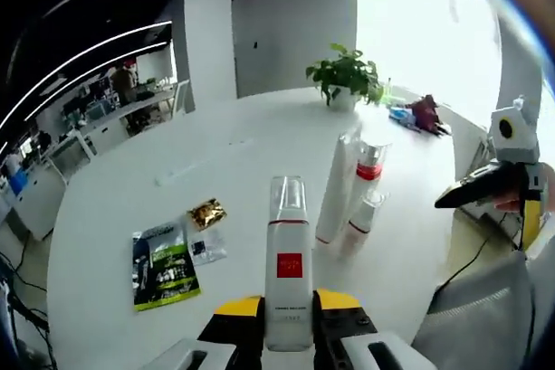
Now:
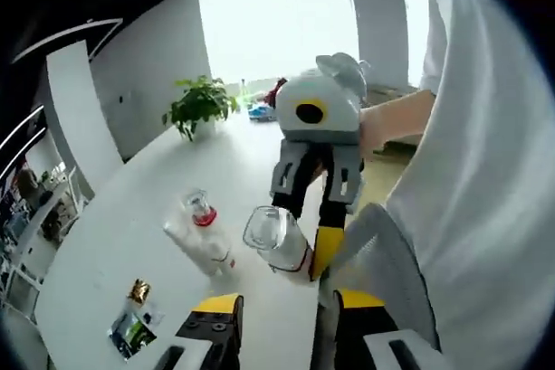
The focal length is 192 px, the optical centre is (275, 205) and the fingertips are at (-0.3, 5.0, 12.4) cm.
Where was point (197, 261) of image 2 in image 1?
[326, 214]
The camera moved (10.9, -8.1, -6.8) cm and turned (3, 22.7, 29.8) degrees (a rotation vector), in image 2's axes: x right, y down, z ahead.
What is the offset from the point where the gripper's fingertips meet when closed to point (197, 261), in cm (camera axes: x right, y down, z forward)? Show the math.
Match in image 1: (326, 214)
Lens distortion: too large to triangulate
Depth by eye ≈ 29.4 cm
Right of the camera ≈ -13.1 cm
Down from the camera ≈ 9.6 cm
From the fingertips = (right, down, depth) - fingertips = (-13.1, 9.6, 29.4) - (-0.3, 5.0, 12.4) = (-12.8, 4.6, 17.0) cm
Between the fingers? no
